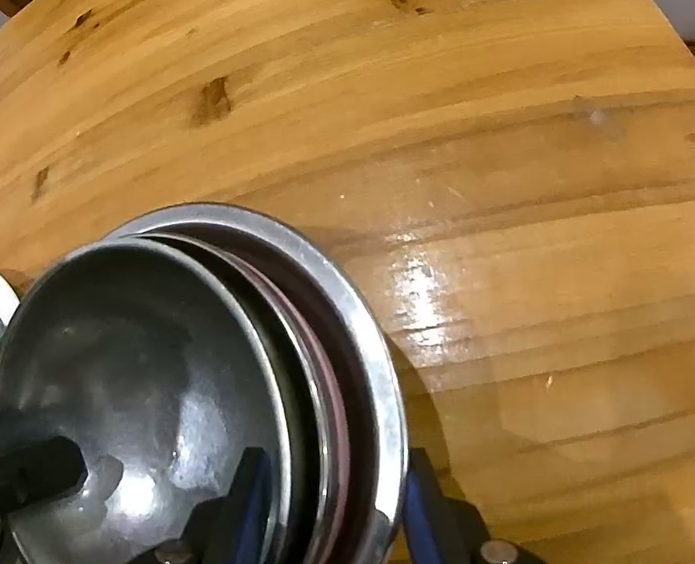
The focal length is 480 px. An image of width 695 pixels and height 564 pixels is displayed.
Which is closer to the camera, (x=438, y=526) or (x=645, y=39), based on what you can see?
(x=438, y=526)

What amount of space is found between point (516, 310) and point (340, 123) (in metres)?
0.109

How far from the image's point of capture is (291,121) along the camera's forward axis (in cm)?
21.2

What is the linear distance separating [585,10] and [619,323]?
0.157 metres

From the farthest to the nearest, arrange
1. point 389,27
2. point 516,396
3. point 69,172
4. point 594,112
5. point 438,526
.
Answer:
1. point 69,172
2. point 389,27
3. point 594,112
4. point 516,396
5. point 438,526

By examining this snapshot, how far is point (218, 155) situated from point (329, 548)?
7.07 inches

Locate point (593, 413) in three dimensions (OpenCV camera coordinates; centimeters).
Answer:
(8.2, 4.2, 14.0)

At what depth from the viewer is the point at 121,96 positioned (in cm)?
26.2

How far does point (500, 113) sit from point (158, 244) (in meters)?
0.142

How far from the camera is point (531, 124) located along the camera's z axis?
0.178m

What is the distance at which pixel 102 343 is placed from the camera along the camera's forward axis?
0.434ft

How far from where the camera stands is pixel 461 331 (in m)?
0.161

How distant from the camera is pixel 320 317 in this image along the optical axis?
0.389ft

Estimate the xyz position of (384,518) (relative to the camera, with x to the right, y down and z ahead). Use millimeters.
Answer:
(9, 56, 105)

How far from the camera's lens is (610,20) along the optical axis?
183mm

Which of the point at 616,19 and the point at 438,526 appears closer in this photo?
the point at 438,526

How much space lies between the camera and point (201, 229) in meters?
0.138

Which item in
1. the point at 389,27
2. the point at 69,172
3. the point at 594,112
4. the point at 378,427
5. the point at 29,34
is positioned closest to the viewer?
the point at 378,427

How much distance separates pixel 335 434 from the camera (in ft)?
0.345

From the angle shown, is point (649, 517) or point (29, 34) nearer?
point (649, 517)

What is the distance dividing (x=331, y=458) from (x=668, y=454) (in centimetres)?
11.6

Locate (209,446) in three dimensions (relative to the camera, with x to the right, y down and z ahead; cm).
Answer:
(-3.9, 4.5, 12.5)
